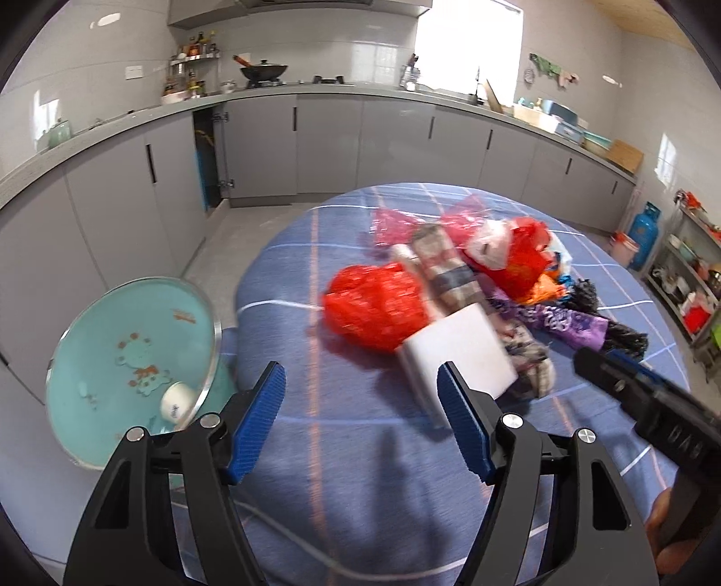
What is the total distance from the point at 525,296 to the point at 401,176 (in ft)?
5.448

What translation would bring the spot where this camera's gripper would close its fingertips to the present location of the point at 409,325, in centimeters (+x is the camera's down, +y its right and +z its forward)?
(-1.8, 2.9, 3.0)

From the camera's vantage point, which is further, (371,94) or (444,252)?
(371,94)

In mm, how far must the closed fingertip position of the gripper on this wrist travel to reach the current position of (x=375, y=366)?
50

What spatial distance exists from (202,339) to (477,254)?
0.991ft

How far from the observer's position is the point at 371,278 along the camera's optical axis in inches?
7.12

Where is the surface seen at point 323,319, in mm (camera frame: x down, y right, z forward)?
(16, -27, 200)

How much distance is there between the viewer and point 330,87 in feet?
4.021

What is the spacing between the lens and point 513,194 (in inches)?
69.96

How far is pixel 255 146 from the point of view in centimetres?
141.2

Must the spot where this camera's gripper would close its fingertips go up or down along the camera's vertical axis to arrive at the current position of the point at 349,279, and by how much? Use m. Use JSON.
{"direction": "up", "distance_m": 0.047}

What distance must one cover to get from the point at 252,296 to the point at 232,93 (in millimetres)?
1624

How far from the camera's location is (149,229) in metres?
0.750

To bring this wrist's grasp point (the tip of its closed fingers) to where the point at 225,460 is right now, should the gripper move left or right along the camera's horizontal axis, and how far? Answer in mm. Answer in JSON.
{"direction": "left", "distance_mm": 36}

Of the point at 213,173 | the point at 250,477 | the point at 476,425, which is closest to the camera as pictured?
the point at 476,425

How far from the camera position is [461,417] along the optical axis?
85 millimetres

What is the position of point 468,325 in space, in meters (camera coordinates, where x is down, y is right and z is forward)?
(0.017, 0.062, 0.152)

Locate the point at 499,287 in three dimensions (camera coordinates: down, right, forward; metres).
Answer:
(-0.008, 0.120, 0.221)

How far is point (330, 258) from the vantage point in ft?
0.862

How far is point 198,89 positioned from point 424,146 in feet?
5.559

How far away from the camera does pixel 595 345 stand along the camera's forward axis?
0.601 ft

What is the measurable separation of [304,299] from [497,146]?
1.919 m

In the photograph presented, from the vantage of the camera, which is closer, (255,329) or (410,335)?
(410,335)

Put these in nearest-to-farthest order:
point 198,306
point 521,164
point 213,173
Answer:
point 198,306 < point 213,173 < point 521,164

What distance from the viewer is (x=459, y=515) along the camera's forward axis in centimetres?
10.2

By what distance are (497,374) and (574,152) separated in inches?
96.34

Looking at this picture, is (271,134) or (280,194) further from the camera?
(280,194)
